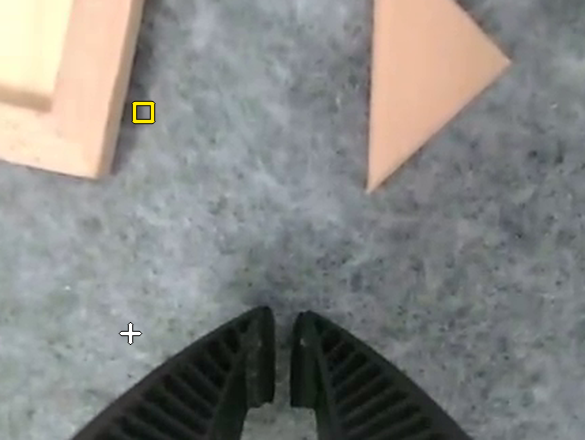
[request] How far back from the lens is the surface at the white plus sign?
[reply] Roughly 12.2 cm
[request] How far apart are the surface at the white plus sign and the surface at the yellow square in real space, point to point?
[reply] Roughly 4.3 cm
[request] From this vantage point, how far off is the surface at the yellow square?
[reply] Roughly 11.8 cm
